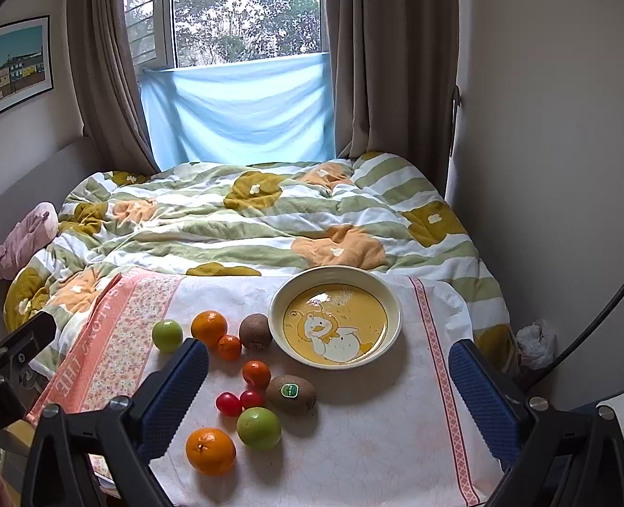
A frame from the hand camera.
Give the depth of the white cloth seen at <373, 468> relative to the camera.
25.9 cm
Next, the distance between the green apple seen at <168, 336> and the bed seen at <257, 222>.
64.7 cm
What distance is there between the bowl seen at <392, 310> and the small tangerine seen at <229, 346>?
25.1 cm
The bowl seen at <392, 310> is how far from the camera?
42.6 cm
